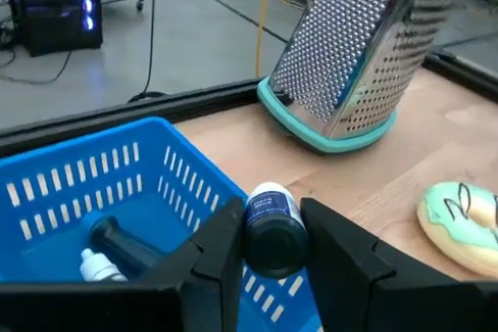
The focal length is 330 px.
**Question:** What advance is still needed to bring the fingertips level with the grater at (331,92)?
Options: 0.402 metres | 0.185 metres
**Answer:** 0.185 metres

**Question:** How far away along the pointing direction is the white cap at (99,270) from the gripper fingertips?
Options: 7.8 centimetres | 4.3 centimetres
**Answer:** 4.3 centimetres

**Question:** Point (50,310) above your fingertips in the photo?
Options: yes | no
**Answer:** no

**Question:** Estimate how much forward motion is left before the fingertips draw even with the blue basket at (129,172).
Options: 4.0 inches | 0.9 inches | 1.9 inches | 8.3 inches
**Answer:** 4.0 inches

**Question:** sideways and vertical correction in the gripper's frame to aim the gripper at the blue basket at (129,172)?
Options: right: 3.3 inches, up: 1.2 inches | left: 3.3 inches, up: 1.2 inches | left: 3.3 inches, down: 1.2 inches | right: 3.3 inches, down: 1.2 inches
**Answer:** left: 3.3 inches, down: 1.2 inches

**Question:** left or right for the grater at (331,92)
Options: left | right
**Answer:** right

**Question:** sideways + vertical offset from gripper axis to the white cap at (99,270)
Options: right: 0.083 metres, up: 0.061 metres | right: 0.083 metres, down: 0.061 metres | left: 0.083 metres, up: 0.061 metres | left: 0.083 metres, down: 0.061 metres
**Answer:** left: 0.083 metres, down: 0.061 metres

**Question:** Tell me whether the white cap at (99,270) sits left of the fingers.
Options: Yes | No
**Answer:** Yes

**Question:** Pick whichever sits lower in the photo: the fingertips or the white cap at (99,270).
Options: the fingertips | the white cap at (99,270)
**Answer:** the white cap at (99,270)

